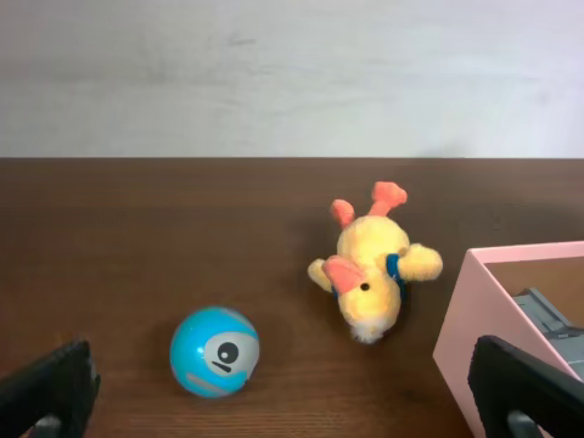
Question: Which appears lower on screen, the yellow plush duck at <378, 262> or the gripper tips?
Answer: the gripper tips

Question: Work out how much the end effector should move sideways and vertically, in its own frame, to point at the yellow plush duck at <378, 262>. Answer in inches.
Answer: right 3 / down 4

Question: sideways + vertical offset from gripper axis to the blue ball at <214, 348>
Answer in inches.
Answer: left 2 / down 4

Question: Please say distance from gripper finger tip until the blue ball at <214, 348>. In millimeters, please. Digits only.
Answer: 157

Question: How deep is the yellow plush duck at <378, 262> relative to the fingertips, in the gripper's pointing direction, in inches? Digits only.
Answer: 8

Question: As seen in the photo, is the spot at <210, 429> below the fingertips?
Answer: yes

